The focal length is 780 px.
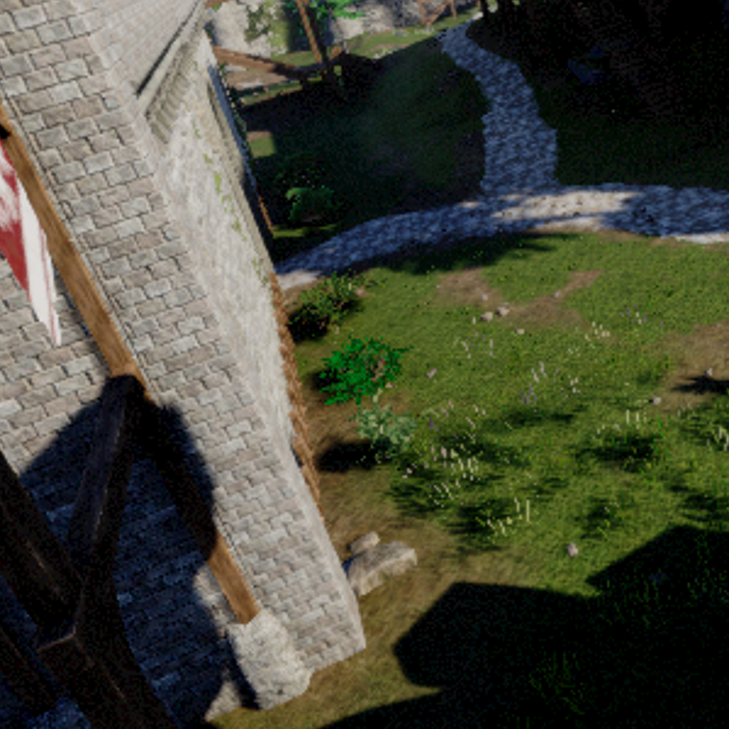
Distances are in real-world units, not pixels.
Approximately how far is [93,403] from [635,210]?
1713 cm

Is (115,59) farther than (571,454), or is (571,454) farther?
(571,454)

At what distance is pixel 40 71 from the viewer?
791cm

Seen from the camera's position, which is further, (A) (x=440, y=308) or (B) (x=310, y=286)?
(B) (x=310, y=286)

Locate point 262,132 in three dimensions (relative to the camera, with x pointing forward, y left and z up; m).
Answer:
(46.36, 5.91, 13.92)

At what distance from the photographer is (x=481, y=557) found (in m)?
12.7

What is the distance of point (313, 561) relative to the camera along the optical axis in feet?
36.9

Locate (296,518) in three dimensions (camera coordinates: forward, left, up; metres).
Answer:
(10.87, 0.80, -1.92)

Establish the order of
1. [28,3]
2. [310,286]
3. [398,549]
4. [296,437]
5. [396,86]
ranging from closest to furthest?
[28,3], [398,549], [296,437], [310,286], [396,86]

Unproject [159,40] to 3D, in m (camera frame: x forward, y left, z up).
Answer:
(13.12, 3.38, 5.48)

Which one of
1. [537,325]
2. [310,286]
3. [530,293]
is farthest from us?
[310,286]

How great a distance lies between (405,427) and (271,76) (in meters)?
54.2

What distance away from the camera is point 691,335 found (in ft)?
52.2

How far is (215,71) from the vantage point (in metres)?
33.9

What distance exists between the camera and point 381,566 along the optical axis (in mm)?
13042

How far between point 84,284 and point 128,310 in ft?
1.79

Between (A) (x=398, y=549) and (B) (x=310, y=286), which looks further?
(B) (x=310, y=286)

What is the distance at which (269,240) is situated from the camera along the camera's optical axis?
91.9 ft

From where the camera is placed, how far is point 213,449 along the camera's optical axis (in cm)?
1019

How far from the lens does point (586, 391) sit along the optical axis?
15.5 metres

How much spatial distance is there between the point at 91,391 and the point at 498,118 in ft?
82.4

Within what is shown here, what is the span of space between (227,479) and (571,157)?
67.3 feet

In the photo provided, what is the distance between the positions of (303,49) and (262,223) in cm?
4814
